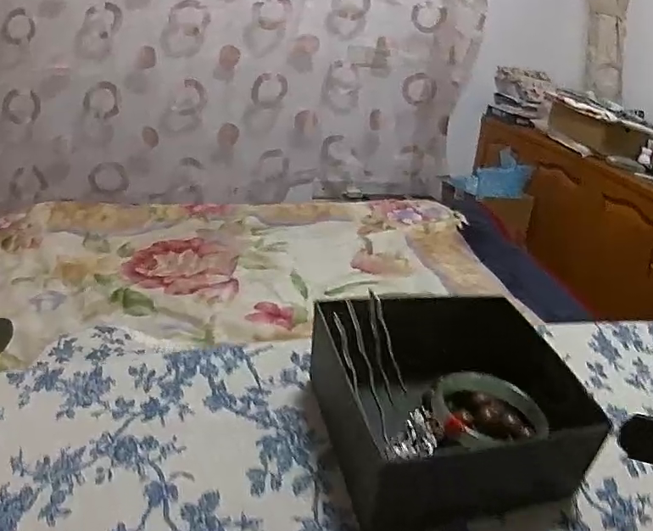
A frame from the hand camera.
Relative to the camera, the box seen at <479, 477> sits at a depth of 8.4 inches.
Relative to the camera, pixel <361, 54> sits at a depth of 80.1 inches.
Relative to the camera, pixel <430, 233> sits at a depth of 53.9 inches.
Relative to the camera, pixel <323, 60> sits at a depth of 79.3 inches.
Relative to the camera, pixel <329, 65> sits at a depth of 79.9 inches.
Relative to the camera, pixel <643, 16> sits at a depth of 69.7 inches.
